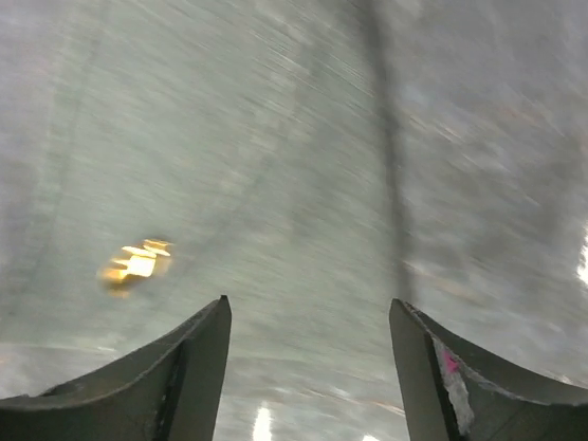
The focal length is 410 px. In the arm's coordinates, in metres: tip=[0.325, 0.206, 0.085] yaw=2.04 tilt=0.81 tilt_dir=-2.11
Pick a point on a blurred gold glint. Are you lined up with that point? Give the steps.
Blurred gold glint: at (138, 261)
Going straight down, the gripper lands at: (382, 268)
Error right in the picture ~ -0.190 m
Error up in the picture ~ -0.016 m
Picture right, in the arm's axes = (cos(yaw), sin(yaw)) = (cos(2.04), sin(2.04)) = (-0.452, 0.892)
Picture up, in the arm's axes = (-sin(yaw), cos(yaw)) = (-0.892, -0.452)
Move = error right * picture right + error up * picture up = -0.190 * (-0.452, 0.892) + (-0.016) * (-0.892, -0.452) = (0.100, -0.162) m
Goal = tip + move = (0.325, 0.206) + (0.100, -0.162) = (0.425, 0.044) m
Distance to move = sqrt(0.100**2 + (-0.162)**2) = 0.190 m
Lined up (within 0.02 m)? 0.190 >= 0.02, so no
